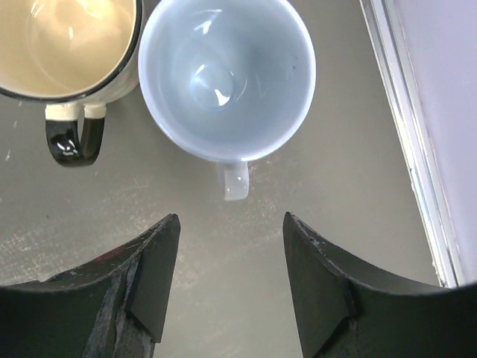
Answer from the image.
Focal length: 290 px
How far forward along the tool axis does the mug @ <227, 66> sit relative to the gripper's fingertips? Only counting the approach direction, the mug @ <227, 66> is forward of the fingertip plane by 12.8 centimetres.
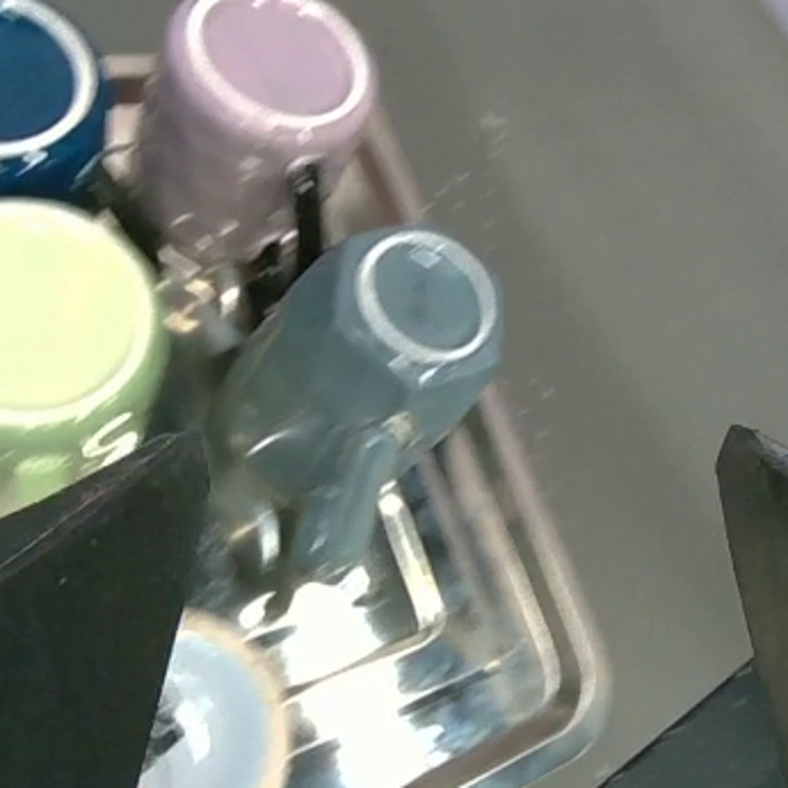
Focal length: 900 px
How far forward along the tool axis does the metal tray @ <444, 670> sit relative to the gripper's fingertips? Only counting the approach direction, the metal tray @ <444, 670> is forward of the fingertip plane by 4.7 centimetres.
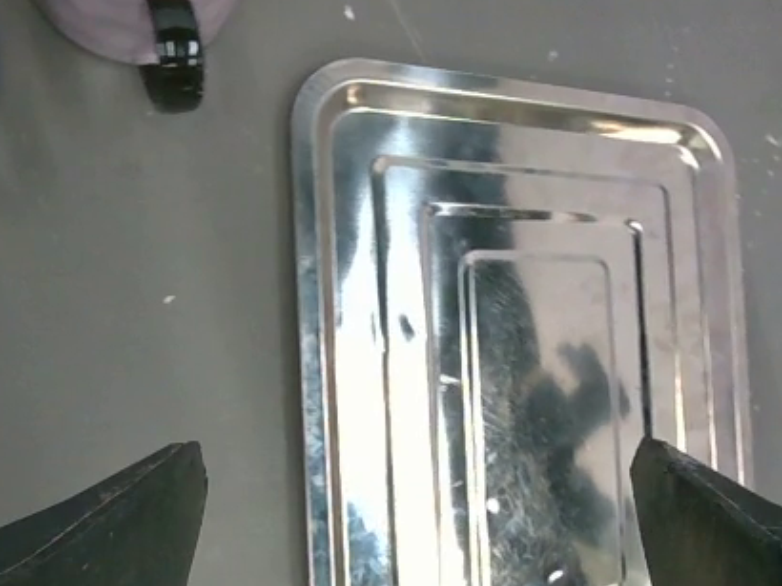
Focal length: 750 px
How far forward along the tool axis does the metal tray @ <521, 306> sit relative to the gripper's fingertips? Only counting the approach direction, the metal tray @ <521, 306> is forward of the fingertip plane by 18.5 centimetres.
